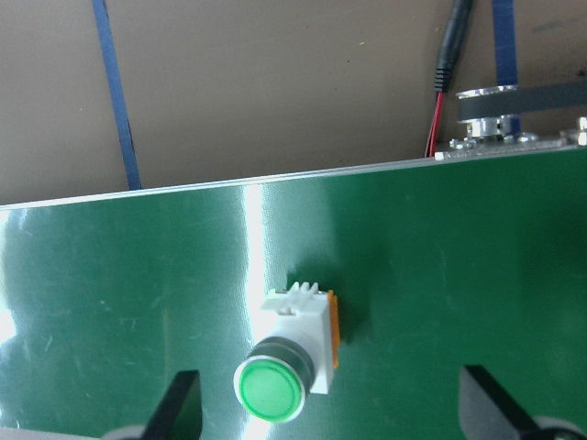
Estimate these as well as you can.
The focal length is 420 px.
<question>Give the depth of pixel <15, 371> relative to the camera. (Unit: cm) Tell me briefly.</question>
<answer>Pixel <15, 371> is at a depth of 27.9 cm.</answer>
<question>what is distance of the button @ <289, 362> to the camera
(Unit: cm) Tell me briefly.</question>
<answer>The distance between the lens and the button @ <289, 362> is 17.2 cm.</answer>
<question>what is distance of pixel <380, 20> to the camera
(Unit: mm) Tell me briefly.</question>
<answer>Pixel <380, 20> lies at roughly 235 mm from the camera.</answer>
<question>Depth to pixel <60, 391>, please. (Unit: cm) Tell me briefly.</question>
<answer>Pixel <60, 391> appears at a camera distance of 27.1 cm.</answer>
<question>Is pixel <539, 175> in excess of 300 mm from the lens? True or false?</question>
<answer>false</answer>
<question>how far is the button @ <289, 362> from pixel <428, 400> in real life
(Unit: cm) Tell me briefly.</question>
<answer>Measured in 3D, the distance from pixel <428, 400> to the button @ <289, 362> is 7.7 cm.</answer>
